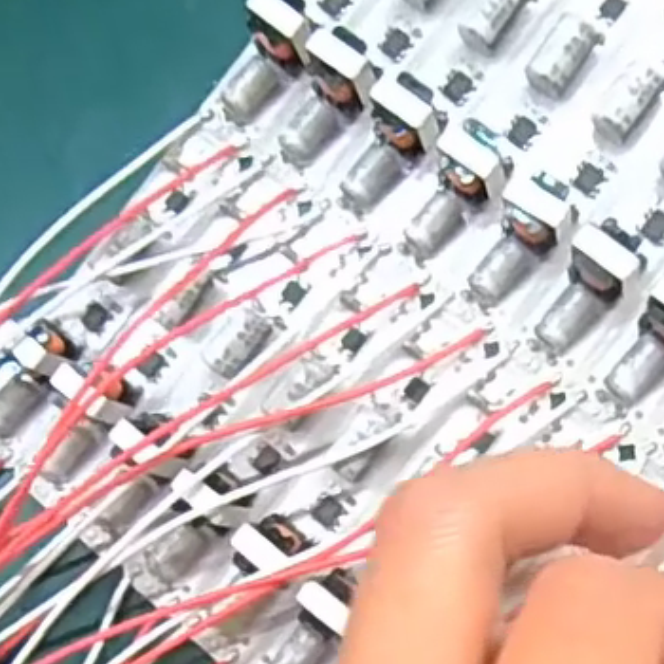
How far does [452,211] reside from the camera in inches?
7.53

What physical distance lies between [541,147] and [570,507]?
7.6cm

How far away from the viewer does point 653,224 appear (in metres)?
0.19

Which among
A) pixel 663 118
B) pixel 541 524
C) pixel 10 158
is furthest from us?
pixel 10 158

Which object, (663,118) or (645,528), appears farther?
(663,118)

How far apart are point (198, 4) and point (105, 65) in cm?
2.2

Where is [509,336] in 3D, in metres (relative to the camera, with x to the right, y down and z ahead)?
(0.032, 0.001, 0.190)

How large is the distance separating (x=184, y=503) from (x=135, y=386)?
1.15 inches

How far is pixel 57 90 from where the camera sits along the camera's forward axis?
0.725 feet

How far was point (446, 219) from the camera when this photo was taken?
19.1 cm

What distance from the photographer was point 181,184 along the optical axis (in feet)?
0.69

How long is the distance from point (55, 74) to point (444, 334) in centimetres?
9.5

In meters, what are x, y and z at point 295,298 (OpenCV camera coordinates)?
(-0.007, -0.006, 0.200)

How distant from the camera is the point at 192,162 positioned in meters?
0.21

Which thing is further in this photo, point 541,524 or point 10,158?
point 10,158

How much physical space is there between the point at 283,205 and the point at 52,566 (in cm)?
8.1

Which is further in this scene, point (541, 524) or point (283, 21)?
point (283, 21)

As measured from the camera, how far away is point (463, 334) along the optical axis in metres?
0.19

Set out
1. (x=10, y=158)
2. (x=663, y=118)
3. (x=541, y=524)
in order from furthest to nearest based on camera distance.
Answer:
1. (x=10, y=158)
2. (x=663, y=118)
3. (x=541, y=524)

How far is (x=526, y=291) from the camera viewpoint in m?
0.19

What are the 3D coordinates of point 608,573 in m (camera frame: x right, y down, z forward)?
(0.035, 0.030, 0.129)

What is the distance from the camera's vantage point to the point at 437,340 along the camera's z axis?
0.19 m
